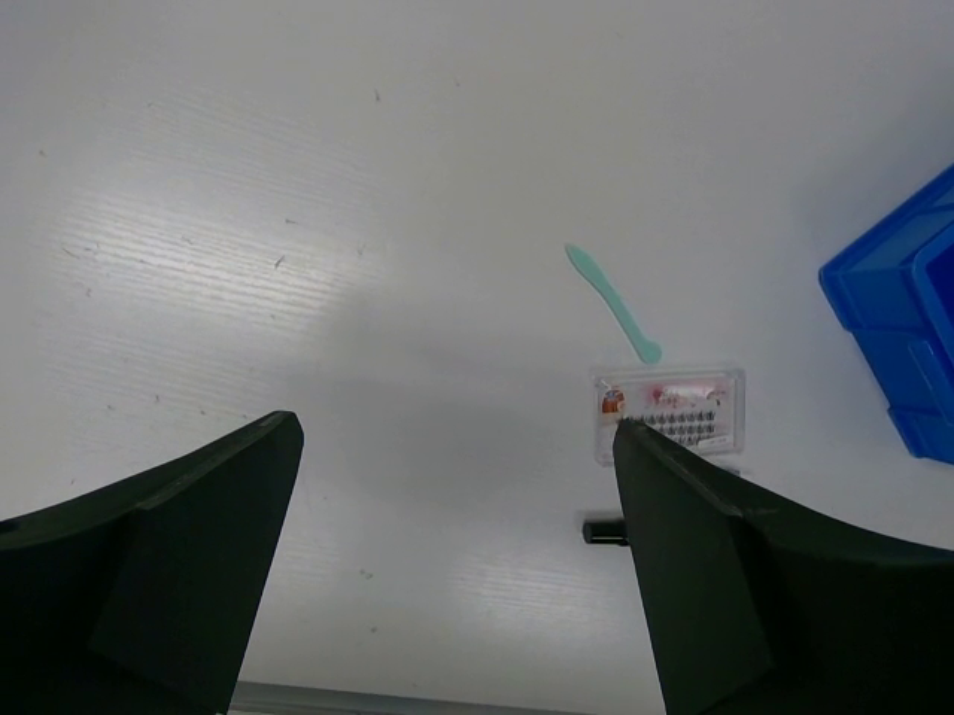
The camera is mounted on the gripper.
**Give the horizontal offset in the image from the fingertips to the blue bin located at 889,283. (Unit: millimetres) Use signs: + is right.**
+286

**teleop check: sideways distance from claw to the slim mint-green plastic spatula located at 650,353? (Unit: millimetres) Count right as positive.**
+130

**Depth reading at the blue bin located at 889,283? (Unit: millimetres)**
396

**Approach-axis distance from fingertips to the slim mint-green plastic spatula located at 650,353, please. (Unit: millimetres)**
193

